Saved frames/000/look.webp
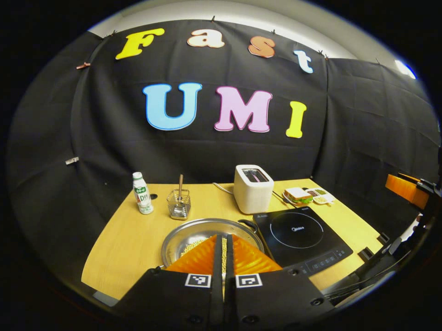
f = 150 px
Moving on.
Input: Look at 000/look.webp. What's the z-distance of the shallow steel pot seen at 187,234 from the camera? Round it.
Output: 40 centimeters
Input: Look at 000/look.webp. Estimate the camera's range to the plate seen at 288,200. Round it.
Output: 64 centimeters
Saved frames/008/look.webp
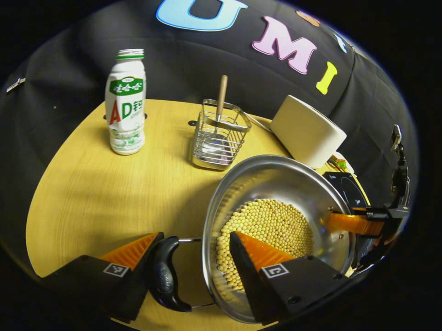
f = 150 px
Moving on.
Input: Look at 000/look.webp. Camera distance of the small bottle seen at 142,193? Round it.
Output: 51 centimeters
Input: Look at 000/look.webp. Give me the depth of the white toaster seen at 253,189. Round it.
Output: 53 centimeters
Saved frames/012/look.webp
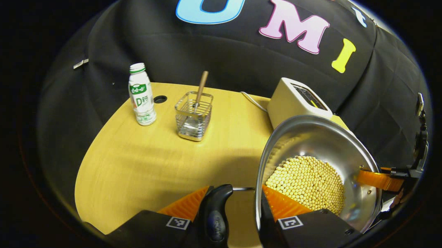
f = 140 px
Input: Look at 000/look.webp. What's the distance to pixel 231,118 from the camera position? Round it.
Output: 85 centimeters
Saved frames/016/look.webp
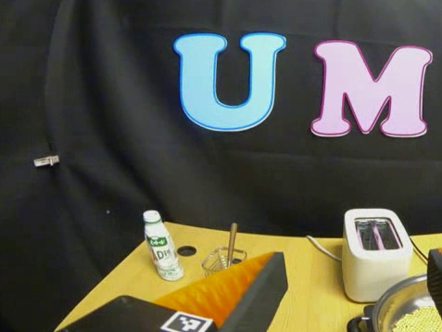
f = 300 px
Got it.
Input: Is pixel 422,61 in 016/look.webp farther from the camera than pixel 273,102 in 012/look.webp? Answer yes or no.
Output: Yes
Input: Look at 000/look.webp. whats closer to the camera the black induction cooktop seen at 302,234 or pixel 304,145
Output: The black induction cooktop seen at 302,234
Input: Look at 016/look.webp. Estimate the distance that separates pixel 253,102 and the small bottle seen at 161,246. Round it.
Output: 52 centimeters
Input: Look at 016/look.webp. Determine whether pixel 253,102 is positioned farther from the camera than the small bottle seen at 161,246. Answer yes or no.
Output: Yes
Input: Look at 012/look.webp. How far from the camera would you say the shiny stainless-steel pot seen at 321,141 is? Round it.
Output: 19 centimeters
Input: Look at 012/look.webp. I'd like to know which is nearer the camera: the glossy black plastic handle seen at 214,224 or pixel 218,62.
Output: The glossy black plastic handle seen at 214,224
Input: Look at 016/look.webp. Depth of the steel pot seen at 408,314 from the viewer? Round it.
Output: 39 centimeters
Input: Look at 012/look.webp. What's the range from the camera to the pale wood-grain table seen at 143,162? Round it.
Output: 26 centimeters
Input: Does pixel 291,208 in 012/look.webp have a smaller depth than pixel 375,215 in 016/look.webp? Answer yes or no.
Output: Yes
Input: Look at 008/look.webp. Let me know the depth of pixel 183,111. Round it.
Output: 40 centimeters
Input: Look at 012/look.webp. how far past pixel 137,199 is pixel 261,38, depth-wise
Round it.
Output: 28 centimeters
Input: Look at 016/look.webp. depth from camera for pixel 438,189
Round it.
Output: 78 centimeters
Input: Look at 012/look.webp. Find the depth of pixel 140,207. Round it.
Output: 18 centimeters
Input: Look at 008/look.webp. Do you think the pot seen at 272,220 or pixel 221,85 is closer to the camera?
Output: The pot seen at 272,220
